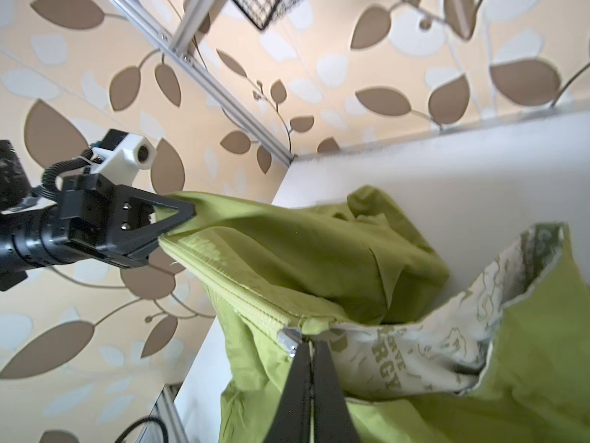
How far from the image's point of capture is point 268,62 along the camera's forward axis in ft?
1.807

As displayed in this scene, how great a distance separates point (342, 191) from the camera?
577 mm

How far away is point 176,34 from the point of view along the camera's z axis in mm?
577

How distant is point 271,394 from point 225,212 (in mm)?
334

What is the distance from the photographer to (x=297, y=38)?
1.509 ft

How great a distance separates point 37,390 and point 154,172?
492mm

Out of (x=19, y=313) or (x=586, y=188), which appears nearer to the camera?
(x=586, y=188)

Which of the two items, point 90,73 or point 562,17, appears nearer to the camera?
point 562,17

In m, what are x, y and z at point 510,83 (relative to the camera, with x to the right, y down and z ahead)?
(0.330, -0.197, 0.351)

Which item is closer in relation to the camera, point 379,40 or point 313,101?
point 379,40

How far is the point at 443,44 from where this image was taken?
351 millimetres

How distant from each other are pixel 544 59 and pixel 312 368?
47.7cm

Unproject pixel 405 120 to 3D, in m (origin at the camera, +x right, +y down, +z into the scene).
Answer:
(0.234, -0.198, 0.502)

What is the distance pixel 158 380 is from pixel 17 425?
246 millimetres

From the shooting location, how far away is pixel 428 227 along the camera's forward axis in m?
0.383

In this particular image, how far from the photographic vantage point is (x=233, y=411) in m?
0.461

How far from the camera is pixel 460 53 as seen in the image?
0.350 m
